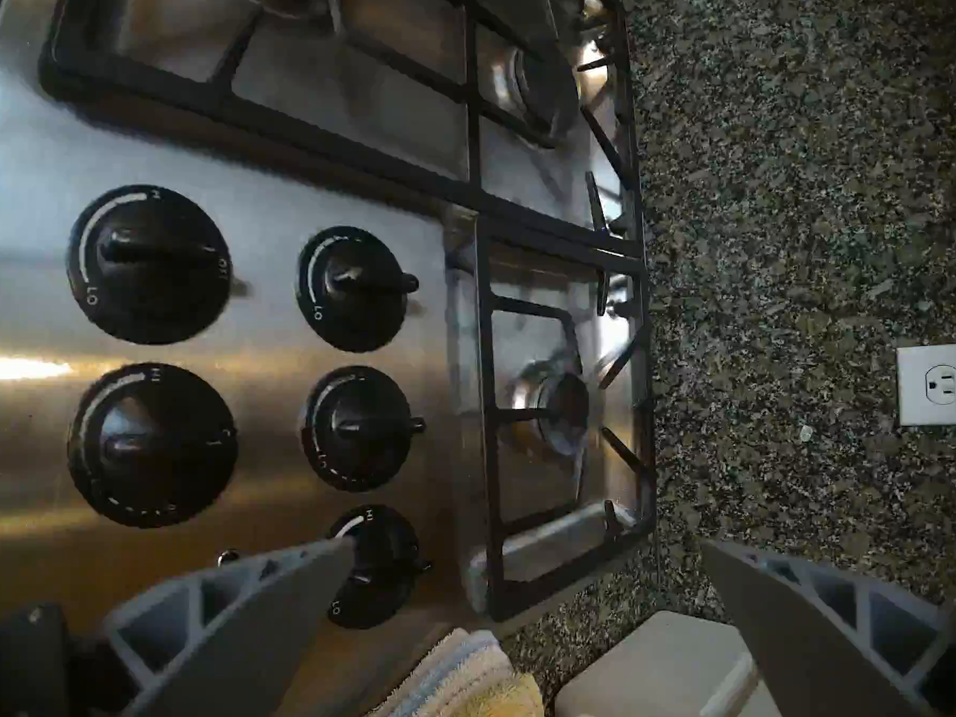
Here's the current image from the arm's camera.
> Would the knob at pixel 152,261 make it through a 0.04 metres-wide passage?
No
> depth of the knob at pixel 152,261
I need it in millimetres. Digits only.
195
